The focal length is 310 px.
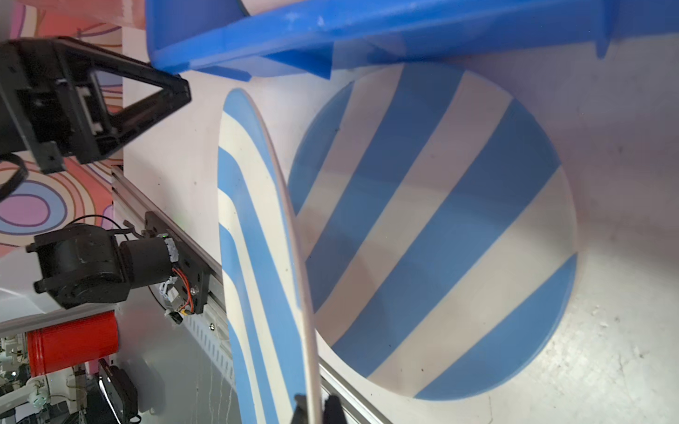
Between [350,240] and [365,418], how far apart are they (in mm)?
136

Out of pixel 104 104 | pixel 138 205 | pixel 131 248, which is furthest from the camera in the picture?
pixel 138 205

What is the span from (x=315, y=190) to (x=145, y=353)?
55.4 cm

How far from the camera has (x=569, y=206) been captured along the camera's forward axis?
0.508 ft

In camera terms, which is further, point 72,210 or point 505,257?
point 72,210

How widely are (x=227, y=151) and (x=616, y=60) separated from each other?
176 mm

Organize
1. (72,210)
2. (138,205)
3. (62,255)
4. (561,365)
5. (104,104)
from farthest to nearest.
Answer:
(72,210) → (138,205) → (62,255) → (104,104) → (561,365)

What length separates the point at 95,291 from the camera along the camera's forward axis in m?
0.350

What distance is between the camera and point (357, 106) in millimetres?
223

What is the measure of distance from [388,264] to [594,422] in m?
0.127

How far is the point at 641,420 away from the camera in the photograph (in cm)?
14.3

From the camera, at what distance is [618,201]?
0.146 m

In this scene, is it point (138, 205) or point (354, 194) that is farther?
point (138, 205)

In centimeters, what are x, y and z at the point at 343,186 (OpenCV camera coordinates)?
(0.2, -1.7, 23.7)

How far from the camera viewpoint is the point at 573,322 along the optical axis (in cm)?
15.8

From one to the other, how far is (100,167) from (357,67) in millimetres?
637

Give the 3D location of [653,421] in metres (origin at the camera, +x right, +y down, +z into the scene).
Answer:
(0.138, 0.087, 0.141)

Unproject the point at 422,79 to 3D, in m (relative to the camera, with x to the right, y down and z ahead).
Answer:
(0.047, -0.071, 0.192)

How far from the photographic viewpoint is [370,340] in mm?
226

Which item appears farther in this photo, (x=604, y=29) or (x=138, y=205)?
(x=138, y=205)

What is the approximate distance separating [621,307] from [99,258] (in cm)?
45.8

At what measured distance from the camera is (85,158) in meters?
0.198

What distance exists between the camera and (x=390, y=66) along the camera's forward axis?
0.672 ft
